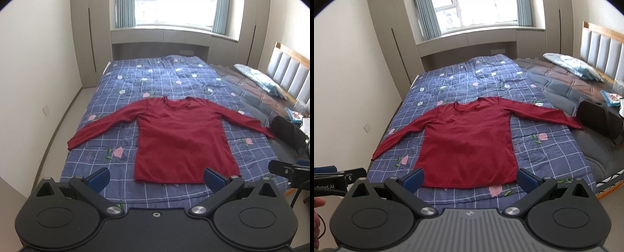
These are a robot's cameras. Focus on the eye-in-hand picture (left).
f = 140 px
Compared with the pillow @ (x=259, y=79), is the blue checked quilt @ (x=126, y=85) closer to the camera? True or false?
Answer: true
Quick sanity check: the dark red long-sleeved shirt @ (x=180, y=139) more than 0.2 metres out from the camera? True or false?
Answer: true
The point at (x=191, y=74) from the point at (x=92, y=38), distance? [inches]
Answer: about 56.2 inches
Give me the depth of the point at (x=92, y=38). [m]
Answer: about 1.480 metres
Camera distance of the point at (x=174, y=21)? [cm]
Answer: about 196.9 centimetres
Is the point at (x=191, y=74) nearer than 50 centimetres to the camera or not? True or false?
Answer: false
